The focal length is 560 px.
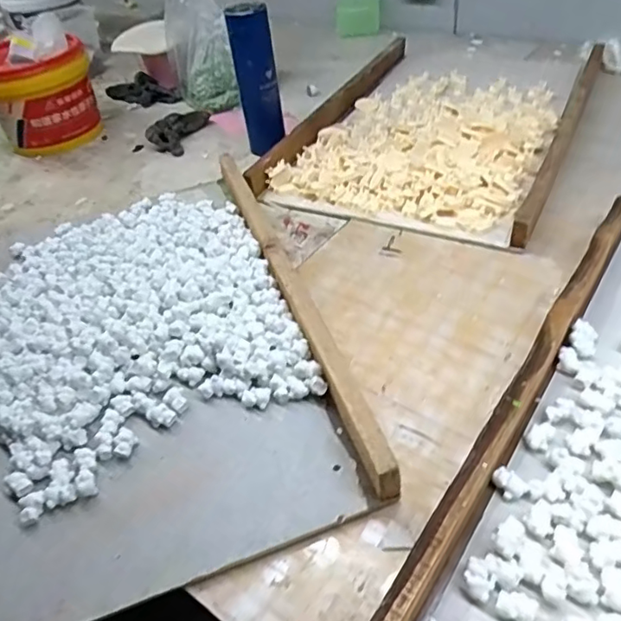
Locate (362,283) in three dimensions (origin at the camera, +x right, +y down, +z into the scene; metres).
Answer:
(0.061, -0.033, 0.665)

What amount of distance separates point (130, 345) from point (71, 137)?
0.624 m

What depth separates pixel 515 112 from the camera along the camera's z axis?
2.927ft

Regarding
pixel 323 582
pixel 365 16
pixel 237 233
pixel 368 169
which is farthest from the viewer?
pixel 365 16

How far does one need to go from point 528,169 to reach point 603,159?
0.122 m

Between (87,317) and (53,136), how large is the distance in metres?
0.543

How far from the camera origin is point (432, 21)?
1.270 m

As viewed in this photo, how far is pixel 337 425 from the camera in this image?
51.0 cm

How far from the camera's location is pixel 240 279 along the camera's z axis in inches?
25.17

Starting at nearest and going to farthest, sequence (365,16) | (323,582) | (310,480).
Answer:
(323,582) → (310,480) → (365,16)

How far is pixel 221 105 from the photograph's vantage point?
1.093 metres

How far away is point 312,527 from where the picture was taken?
440 millimetres

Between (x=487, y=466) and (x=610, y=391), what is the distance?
0.497 feet

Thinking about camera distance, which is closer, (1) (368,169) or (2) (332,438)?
(2) (332,438)

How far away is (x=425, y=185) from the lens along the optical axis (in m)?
0.754

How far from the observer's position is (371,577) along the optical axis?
0.421 meters

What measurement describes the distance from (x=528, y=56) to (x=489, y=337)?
79.7cm

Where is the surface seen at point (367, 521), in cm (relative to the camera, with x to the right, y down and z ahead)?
(4.4, 16.4, 44.8)

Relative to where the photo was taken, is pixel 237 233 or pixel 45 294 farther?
pixel 237 233

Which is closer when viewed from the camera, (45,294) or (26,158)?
(45,294)

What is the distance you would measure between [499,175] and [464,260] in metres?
0.160

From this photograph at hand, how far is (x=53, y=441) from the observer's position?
1.664ft

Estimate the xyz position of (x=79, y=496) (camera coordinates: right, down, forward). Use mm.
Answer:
(-193, 155, 475)
